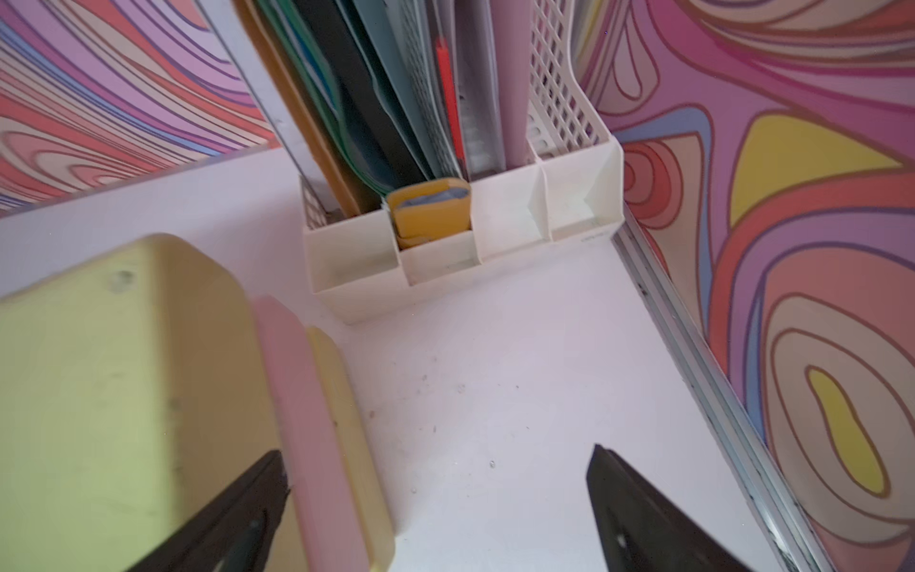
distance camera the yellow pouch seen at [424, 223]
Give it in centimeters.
Around 30.3 cm.
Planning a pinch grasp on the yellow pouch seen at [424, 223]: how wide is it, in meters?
Around 0.071 m.
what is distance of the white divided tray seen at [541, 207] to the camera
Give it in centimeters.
Around 35.1 cm.
